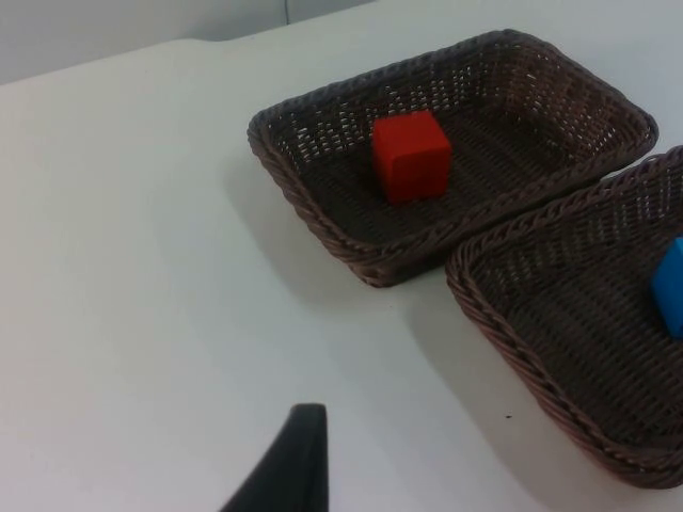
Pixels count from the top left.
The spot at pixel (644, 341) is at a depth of 457 mm.
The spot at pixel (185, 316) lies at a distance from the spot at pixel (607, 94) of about 388 mm.
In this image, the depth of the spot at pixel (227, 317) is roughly 485 mm.
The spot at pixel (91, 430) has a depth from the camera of 427 mm.
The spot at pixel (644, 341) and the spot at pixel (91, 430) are 376 mm apart.
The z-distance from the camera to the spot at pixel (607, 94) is 550 mm.
